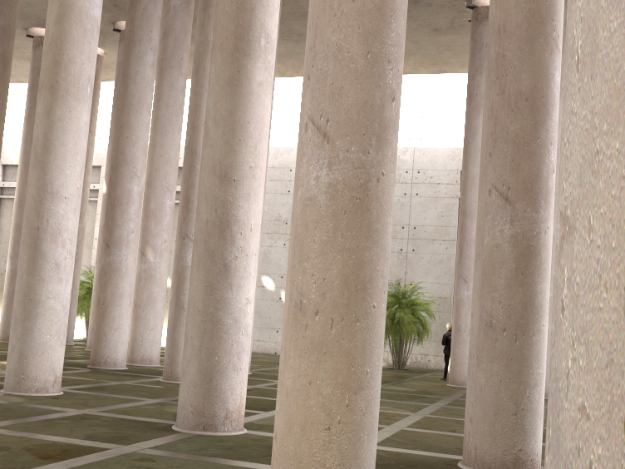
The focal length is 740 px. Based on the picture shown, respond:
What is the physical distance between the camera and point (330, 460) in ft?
17.2

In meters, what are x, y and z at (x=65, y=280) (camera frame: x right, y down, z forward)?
(-3.75, 0.70, 11.37)

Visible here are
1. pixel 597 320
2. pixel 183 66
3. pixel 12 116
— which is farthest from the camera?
pixel 12 116

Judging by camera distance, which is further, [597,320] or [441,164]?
[441,164]

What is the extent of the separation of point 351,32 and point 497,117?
2.65 metres

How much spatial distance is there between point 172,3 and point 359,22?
15035 mm

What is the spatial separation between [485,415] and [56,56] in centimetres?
841

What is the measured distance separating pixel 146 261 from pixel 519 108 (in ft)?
42.3

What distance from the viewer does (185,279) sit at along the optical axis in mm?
14700

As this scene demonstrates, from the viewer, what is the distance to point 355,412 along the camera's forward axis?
5.32 meters

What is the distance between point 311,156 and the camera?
18.4 ft

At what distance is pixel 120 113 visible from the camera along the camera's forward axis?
17.4m

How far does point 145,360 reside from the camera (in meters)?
18.4

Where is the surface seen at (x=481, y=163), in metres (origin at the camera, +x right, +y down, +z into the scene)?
(1.81, -0.76, 7.84)

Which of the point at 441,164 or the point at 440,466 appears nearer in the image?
the point at 440,466

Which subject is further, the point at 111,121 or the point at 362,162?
the point at 111,121

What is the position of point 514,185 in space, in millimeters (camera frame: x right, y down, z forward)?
(2066, -505, 7452)

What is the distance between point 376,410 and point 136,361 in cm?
1383

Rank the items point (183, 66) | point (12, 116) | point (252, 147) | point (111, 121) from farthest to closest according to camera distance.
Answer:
point (12, 116), point (111, 121), point (183, 66), point (252, 147)

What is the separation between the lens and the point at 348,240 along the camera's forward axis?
542 centimetres

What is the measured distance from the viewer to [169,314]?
14794 millimetres

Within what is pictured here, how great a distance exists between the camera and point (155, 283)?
61.1 feet

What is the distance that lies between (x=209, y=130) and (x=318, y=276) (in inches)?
163
